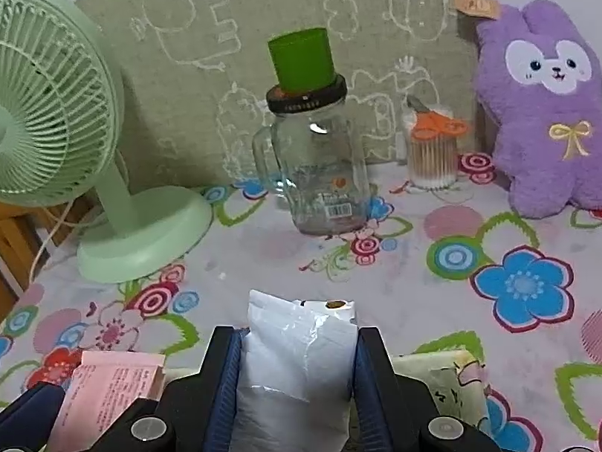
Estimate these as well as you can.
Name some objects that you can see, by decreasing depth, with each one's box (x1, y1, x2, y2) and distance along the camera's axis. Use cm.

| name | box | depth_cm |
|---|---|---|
| cotton swab container | [403, 105, 458, 190] | 44.9 |
| glass mason jar | [253, 74, 370, 236] | 39.4 |

